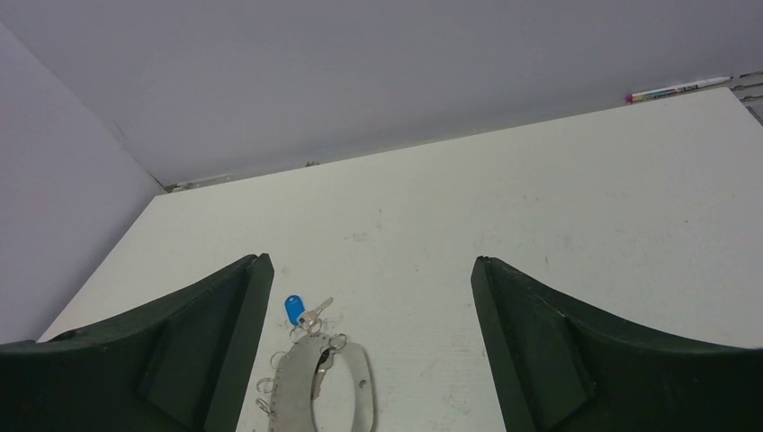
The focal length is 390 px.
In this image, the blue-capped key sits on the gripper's left.
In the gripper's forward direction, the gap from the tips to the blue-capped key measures 15.7 cm.
